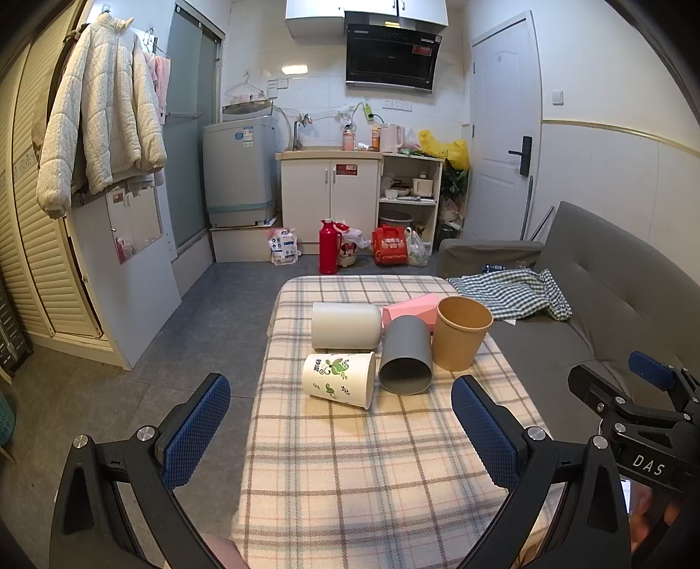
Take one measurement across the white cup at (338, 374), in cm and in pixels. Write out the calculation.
Physical size ≈ 5.8 cm
Edges: (338, 353), (338, 401)
Apparent size = 401 - 353 = 48 px
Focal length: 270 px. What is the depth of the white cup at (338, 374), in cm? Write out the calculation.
Depth = focal length · physical size / apparent size = 270 · 5.8 / 48 = 32.6 cm
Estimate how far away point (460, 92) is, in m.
1.670
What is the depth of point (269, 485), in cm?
22.9
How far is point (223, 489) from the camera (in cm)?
60.5
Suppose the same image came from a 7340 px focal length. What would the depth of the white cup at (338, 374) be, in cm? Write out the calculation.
Depth = focal length · physical size / apparent size = 7340 · 5.8 / 48 = 886.9 cm
